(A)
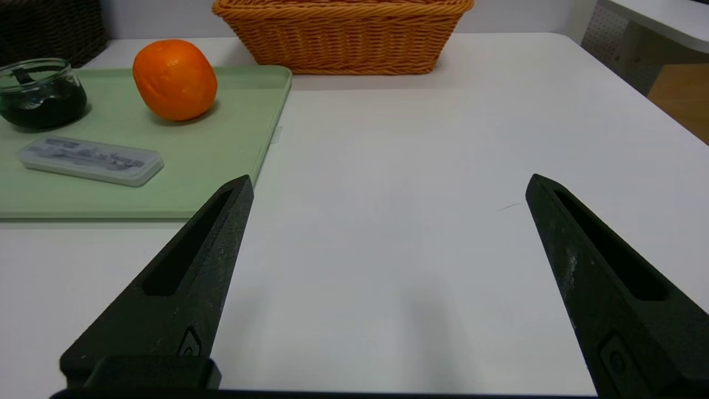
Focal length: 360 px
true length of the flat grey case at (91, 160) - 12.7 cm
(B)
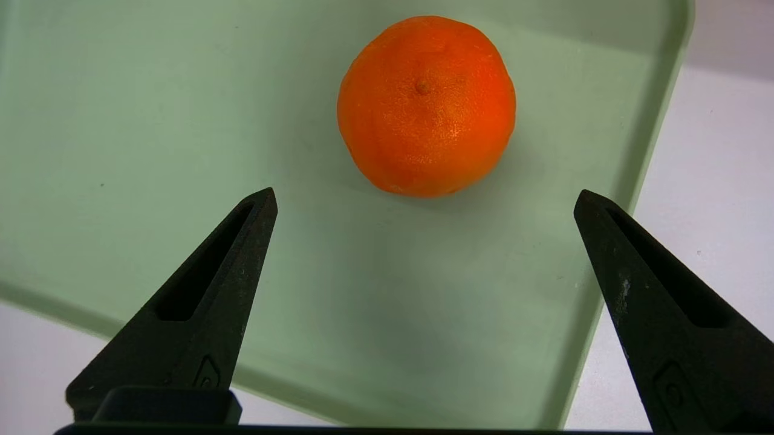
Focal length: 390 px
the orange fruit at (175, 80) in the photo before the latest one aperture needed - 7.1 cm
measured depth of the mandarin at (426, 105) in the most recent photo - 13.8 cm
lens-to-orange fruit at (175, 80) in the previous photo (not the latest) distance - 33.0 cm
